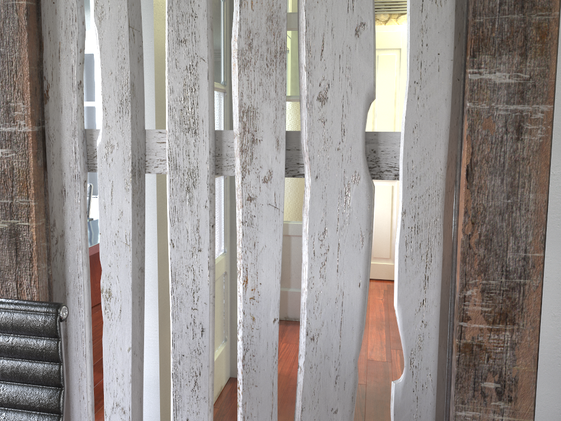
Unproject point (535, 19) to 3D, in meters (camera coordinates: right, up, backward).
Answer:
(0.55, 0.41, -1.12)

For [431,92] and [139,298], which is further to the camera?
[139,298]

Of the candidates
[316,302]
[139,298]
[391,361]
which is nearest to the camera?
[316,302]

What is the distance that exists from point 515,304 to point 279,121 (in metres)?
0.70

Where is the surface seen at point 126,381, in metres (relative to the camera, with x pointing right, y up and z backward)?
(-0.43, -0.48, -1.49)

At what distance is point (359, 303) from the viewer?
1.34 meters

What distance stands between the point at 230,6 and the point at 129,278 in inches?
69.1

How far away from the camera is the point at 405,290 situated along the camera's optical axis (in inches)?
51.5

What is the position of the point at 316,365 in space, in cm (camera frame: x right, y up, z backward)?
(9, -40, -138)

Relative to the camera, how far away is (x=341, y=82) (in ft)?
4.12

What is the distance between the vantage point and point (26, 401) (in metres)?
1.13

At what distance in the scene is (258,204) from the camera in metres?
1.34

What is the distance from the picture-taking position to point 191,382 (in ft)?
4.78

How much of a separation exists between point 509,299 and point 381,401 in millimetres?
1723

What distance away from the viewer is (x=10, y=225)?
4.71 feet

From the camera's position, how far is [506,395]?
1262 mm

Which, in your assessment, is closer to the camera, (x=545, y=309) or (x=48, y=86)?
(x=545, y=309)

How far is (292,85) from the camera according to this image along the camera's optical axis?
3.59 metres

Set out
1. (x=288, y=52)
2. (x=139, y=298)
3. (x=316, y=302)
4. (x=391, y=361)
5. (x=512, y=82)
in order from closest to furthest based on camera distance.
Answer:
(x=512, y=82), (x=316, y=302), (x=139, y=298), (x=391, y=361), (x=288, y=52)

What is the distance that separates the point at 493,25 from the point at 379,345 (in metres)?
2.64

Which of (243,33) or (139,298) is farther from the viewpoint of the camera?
(139,298)

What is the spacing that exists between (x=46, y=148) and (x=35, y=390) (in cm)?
64

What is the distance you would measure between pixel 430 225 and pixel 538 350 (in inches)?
14.6
